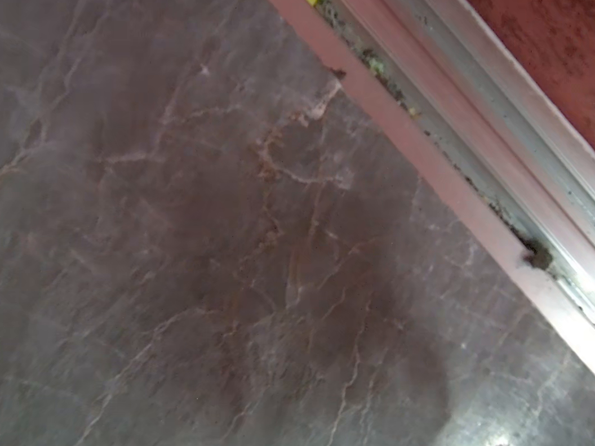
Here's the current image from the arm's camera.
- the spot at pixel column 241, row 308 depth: 0.11 m
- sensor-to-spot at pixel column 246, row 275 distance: 0.11 m
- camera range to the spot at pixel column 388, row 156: 0.11 m
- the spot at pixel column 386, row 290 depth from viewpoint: 0.11 m
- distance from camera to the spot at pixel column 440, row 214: 0.11 m
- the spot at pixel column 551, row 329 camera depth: 0.10 m
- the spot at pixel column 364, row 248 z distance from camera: 0.11 m
